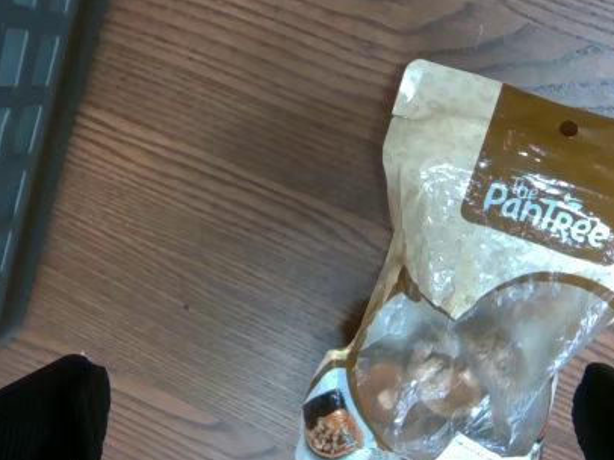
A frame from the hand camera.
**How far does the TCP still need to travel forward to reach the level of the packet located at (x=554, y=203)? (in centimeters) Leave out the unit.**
12.1

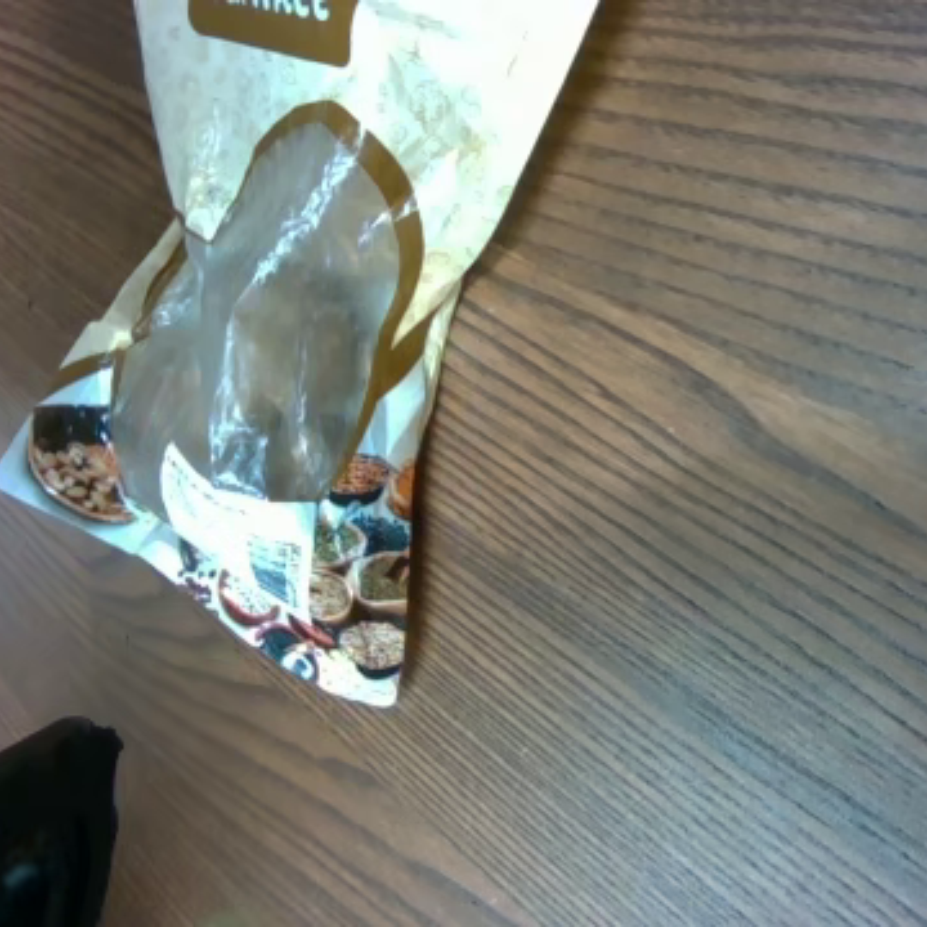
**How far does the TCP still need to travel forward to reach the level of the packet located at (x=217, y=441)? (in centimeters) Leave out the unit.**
11.1

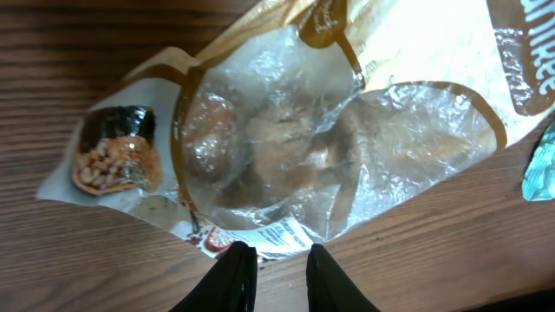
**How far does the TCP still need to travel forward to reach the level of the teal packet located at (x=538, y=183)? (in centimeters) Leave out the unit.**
10.4

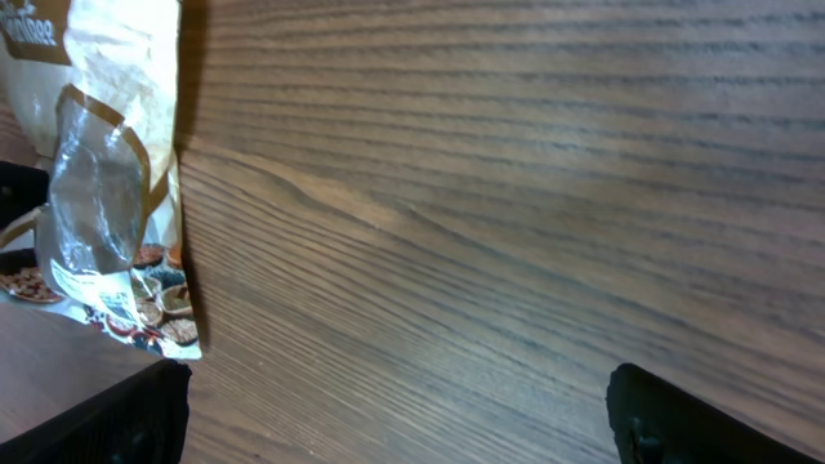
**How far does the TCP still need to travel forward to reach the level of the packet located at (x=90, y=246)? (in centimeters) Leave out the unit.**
11.3

